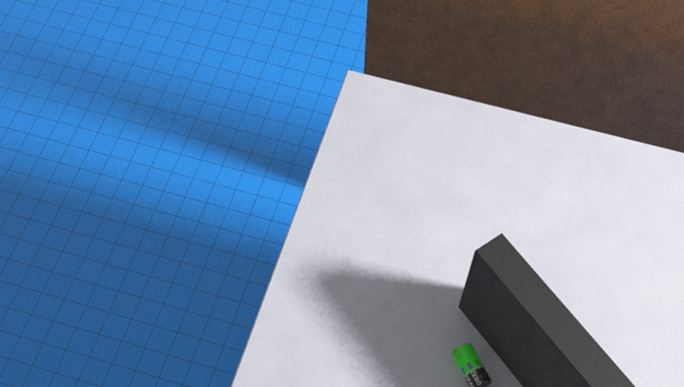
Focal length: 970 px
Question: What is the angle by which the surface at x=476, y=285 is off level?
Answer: Approx. 90 degrees

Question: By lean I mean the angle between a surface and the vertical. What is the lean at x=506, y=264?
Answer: Approx. 90 degrees

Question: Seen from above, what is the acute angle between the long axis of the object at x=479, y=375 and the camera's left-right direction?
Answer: Approx. 65 degrees

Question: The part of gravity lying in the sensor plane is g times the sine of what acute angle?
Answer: Approx. 30 degrees

